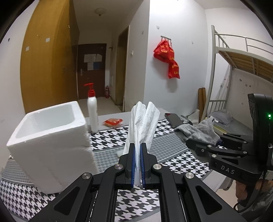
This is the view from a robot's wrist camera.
Any idea how far the foam box located at x=49, y=143 is from the white tissue located at x=144, y=122?
15.6 cm.
Which of the spot at pixel x=131, y=79 and the foam box located at x=49, y=143 is the camera farther from?
The spot at pixel x=131, y=79.
Quick one: depth of the white tissue located at x=144, y=122?
13.8 cm.
What's nearer the camera in this picture, the spot at pixel x=105, y=57 or the spot at pixel x=102, y=125?
The spot at pixel x=102, y=125.
